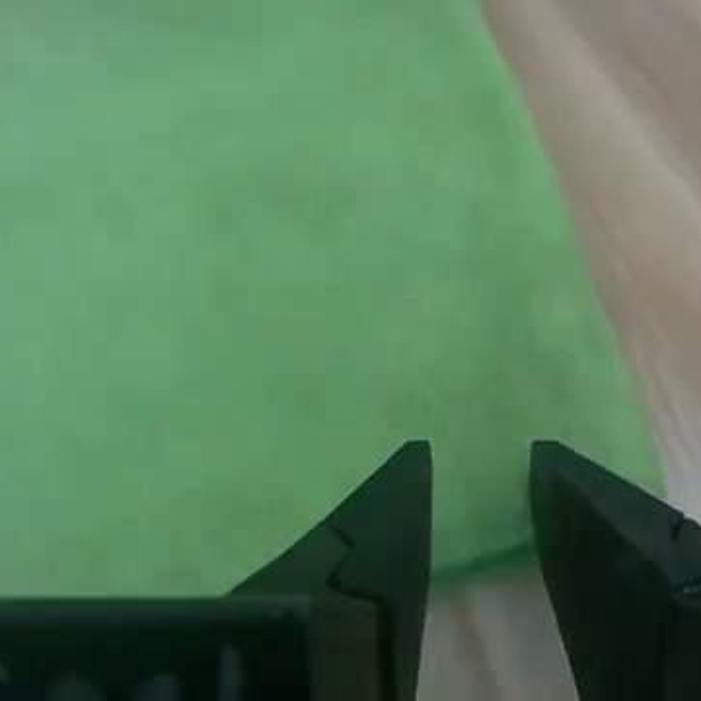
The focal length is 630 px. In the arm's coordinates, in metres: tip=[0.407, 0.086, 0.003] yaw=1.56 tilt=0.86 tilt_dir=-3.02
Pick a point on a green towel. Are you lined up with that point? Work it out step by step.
Green towel: pixel (234, 281)
Going straight down, the gripper lands at: (485, 483)
Error right in the image ≈ -0.058 m
Error up in the image ≈ 0.051 m
Image right, in the arm's axes = (cos(yaw), sin(yaw)) = (cos(1.56), sin(1.56)) = (0.011, 1.000)
Image up, in the arm's axes = (-sin(yaw), cos(yaw)) = (-1.000, 0.011)
Move = error right · image right + error up · image up = -0.058 · (0.011, 1.000) + 0.051 · (-1.000, 0.011) = (-0.052, -0.057) m
Goal = tip + move = (0.407, 0.086) + (-0.052, -0.057) = (0.355, 0.029) m
Length of the move = √((-0.052)² + (-0.057)²) = 0.077 m
Lined up (within 0.02 m)? 0.077 ≥ 0.02, so no
